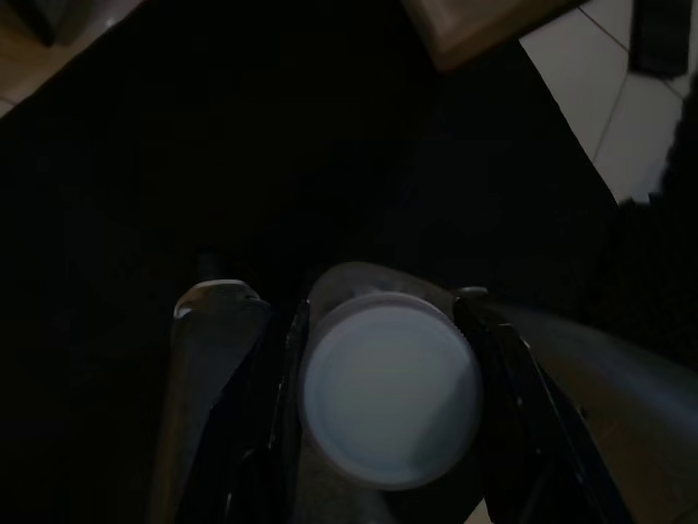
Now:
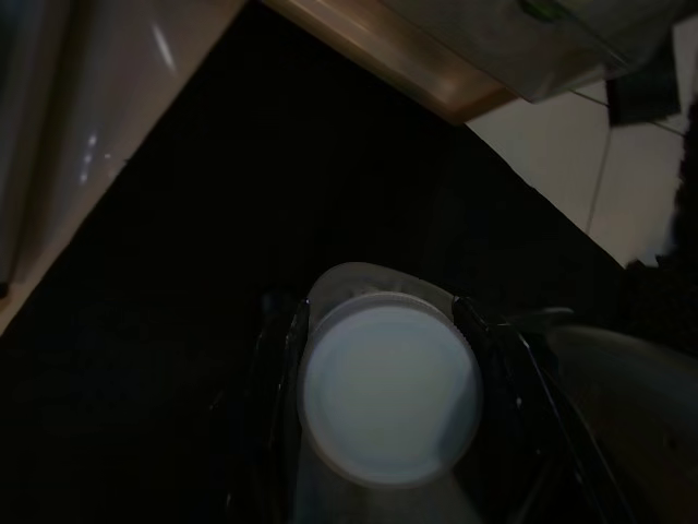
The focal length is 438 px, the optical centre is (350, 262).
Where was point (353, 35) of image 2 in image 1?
out of view
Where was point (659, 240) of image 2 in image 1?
[650, 188]
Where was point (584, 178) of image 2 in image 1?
[596, 110]
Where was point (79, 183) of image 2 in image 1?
out of view
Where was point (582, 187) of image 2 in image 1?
[594, 118]
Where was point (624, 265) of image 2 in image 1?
[618, 202]
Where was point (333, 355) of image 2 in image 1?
moved
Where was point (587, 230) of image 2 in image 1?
[593, 160]
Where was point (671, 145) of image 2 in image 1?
[673, 108]
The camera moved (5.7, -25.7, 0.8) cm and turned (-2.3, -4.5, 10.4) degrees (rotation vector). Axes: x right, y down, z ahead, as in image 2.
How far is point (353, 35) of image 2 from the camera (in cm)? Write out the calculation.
Match in image 1: out of view, so can't triangulate
Depth ≈ 55.8 cm
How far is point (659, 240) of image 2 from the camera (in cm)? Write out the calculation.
Match in image 1: (650, 188)
Lens distortion: small
Without the rotation = (650, 188) rotated by (2.3, 4.5, -10.4) degrees = (685, 105)
Parallax in y = 105 − 240 = -135 px
Pixels from centre = 105 − 262 = -157 px
Depth = (focal length × move down − pixels from centre × move ahead) ÷ parallax = (438 × (-25.7) − (-157) × 0.8) ÷ (-135) = (-11256.6 − (-125.6)) ÷ (-135) = -11131 ÷ (-135) = 82.5 cm
